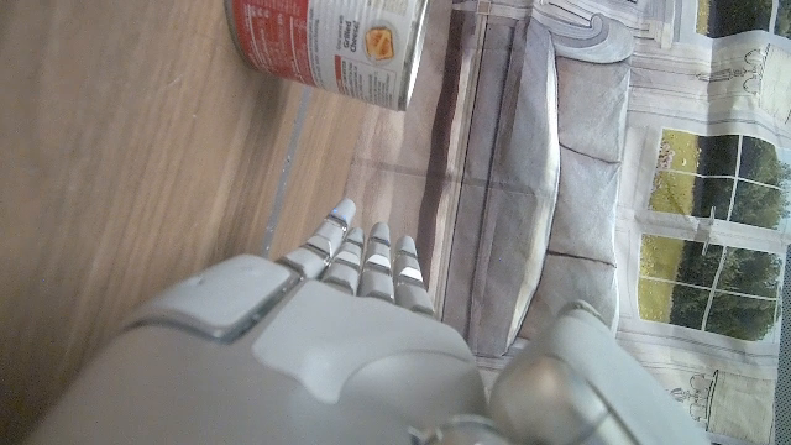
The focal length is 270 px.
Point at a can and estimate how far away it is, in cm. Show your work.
Pixel: (341, 45)
Endpoints: (241, 55), (419, 55)
Size in the image = 419 - 241 = 178 px
Physical size ~ 10.4 cm
Distance from the camera = focal length * physical size / size in the image = 270 * 10.4 / 178 = 15.8 cm
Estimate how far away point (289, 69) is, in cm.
16.3
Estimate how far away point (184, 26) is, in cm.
12.3
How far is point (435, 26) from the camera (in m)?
0.54
